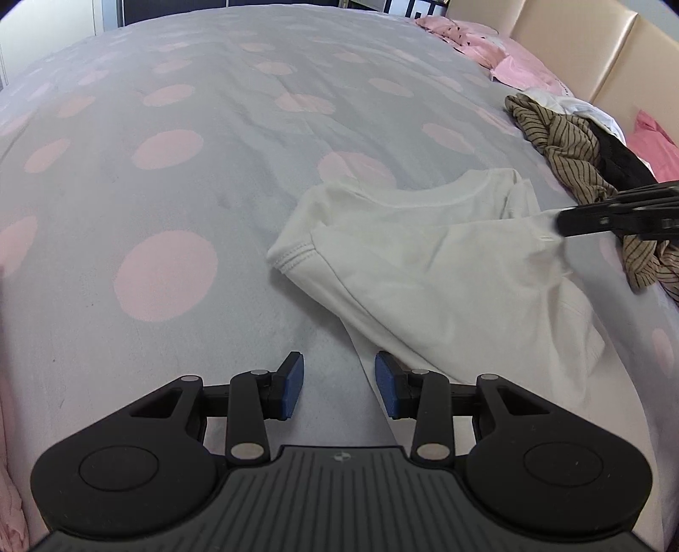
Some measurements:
1. From the camera, how far is the loose striped brown garment at pixel (565, 145) in cm? No need to be exact. Reply in plain English.
That's 39 centimeters.
2. For the point at (452, 157) and the point at (390, 426), which is farther from the camera? Reply in plain English.
The point at (452, 157) is farther.
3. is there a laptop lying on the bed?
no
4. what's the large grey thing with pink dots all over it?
a bed sheet
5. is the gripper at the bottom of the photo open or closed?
it's open
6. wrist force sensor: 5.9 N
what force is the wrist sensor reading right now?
the wrist force sensor reads 5.9 N.
